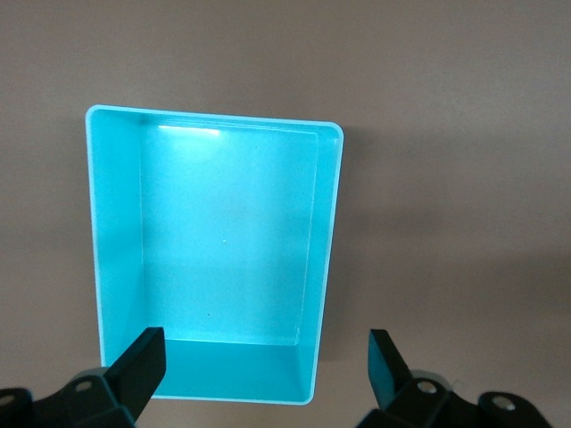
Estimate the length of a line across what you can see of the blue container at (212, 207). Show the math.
Real span ≈ 24.0 cm
Edges: (93, 248), (327, 266)
Apparent span = √((327 - 93)² + (266 - 248)²) = 235 px
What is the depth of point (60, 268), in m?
0.454
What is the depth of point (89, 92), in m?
0.402
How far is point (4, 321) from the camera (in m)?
0.468
